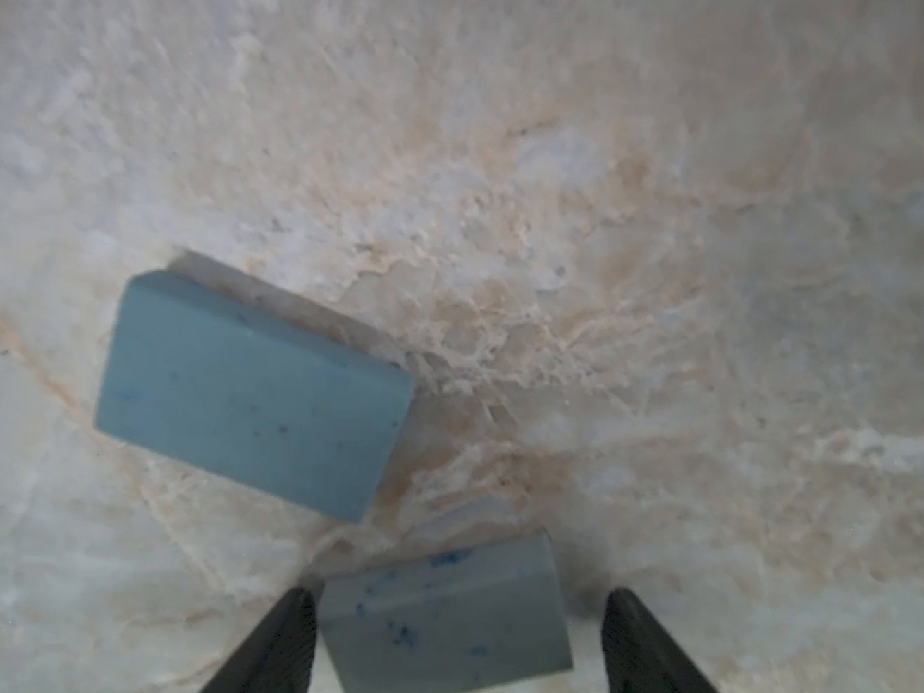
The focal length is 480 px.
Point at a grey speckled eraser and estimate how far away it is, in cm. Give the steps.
Pixel: (449, 622)
Edge pixels: (329, 649), (561, 599)
Apparent size = √((561 − 329)² + (649 − 599)²) = 237 px
Physical size ≈ 4.4 cm
Distance from the camera = focal length × physical size / apparent size = 480 × 4.4 / 237 = 8.9 cm
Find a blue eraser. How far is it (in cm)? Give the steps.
Pixel: (228, 390)
Edge pixels: (112, 343), (393, 447)
Apparent size = √((393 − 112)² + (447 − 343)²) = 300 px
Physical size ≈ 4.3 cm
Distance from the camera = focal length × physical size / apparent size = 480 × 4.3 / 300 = 6.9 cm
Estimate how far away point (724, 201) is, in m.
0.076
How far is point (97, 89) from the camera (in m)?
0.068
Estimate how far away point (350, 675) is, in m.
0.090
